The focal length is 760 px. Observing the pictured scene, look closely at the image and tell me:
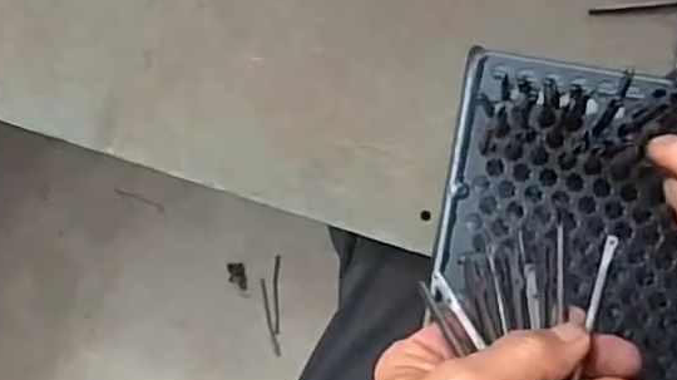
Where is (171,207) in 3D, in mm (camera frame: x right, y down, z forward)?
(-215, 21, 979)

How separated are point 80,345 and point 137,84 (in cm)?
67.4

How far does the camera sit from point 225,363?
3.194ft

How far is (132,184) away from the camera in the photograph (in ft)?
3.252

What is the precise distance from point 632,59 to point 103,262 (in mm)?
796

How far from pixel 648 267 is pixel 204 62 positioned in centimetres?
26.7

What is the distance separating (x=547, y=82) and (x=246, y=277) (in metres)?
0.679

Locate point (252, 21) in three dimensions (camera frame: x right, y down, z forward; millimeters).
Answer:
(-51, -99, 446)

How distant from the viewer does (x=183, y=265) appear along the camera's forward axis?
0.987 metres

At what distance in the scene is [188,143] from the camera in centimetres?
45.2

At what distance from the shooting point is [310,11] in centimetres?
44.5

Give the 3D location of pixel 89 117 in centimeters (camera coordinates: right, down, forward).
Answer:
(-15.0, -4.4, 45.7)

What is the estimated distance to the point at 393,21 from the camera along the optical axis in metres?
0.438

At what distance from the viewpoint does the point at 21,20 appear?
464 mm

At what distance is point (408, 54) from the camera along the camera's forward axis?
43.5 cm

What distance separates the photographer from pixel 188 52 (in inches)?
17.79

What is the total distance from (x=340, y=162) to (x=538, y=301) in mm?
167

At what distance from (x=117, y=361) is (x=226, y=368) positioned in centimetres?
15.5
